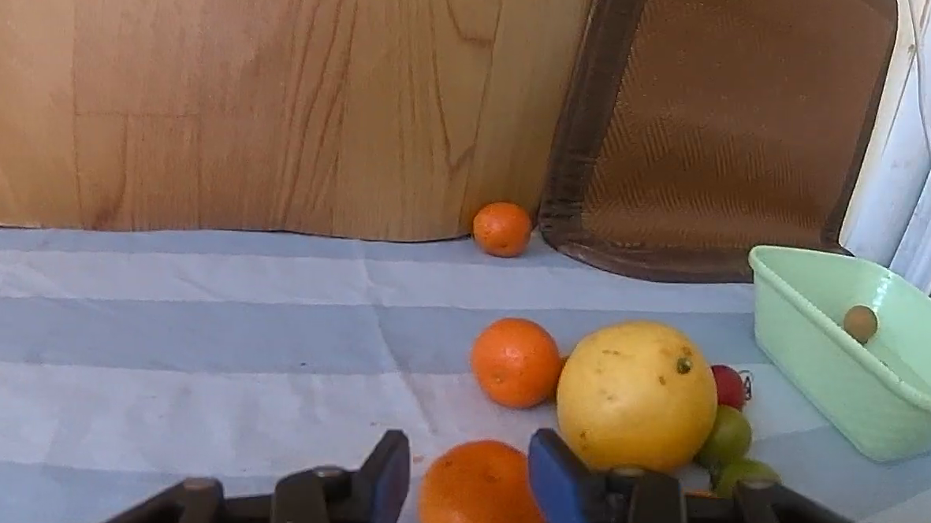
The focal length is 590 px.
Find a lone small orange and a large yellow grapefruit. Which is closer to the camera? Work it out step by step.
Lone small orange: at (501, 229), depth: about 39.2 cm
Large yellow grapefruit: at (635, 395), depth: about 20.1 cm
Comparison: 20.1 < 39.2
Closer: large yellow grapefruit
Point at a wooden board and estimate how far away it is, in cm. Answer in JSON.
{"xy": [188, 3], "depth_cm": 28.2}
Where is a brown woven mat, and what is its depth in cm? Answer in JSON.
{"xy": [724, 82], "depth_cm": 42.6}
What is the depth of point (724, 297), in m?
0.409
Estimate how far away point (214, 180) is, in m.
0.345
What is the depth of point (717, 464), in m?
0.225
